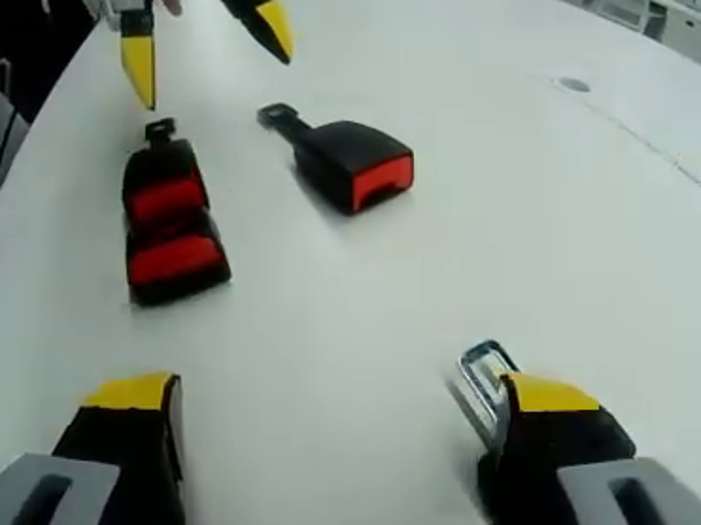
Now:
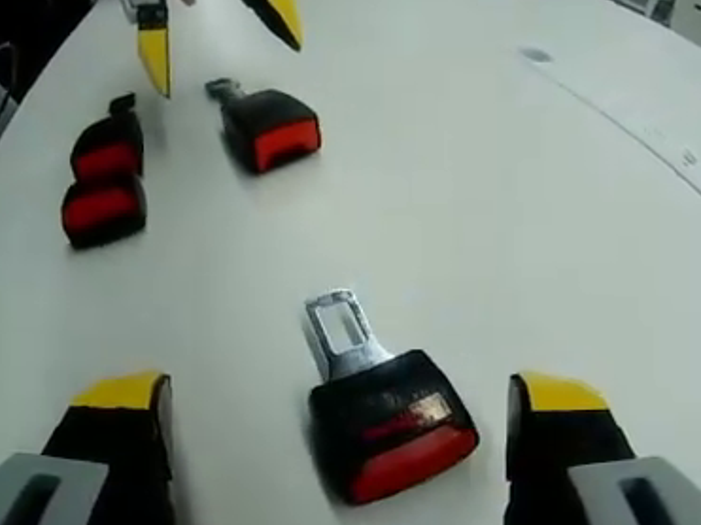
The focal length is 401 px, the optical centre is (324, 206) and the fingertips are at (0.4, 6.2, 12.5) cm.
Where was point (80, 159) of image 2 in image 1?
[131, 186]
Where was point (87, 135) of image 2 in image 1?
[135, 161]
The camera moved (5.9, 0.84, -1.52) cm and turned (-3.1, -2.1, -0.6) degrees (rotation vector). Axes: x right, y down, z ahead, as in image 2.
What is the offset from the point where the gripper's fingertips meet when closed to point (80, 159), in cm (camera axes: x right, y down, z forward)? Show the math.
In image 1: (131, 186)
Lens distortion: too large to triangulate
Depth by eye ≈ 23.4 cm
Right of the camera ≈ -16.5 cm
Down from the camera ≈ -3.2 cm
Offset = (right, down, depth) − fingertips = (-16.5, -3.2, 23.4) − (0.4, 6.2, 12.5) = (-16.9, -9.4, 10.9) cm
Between the fingers? no
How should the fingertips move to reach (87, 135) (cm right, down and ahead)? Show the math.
In image 1: (135, 161)
Lens distortion: too large to triangulate
Depth by eye ≈ 25.5 cm
Right of the camera ≈ -17.4 cm
Down from the camera ≈ -5.3 cm
Offset = (right, down, depth) − fingertips = (-17.4, -5.3, 25.5) − (0.4, 6.2, 12.5) = (-17.8, -11.5, 13.0) cm
Between the fingers? no
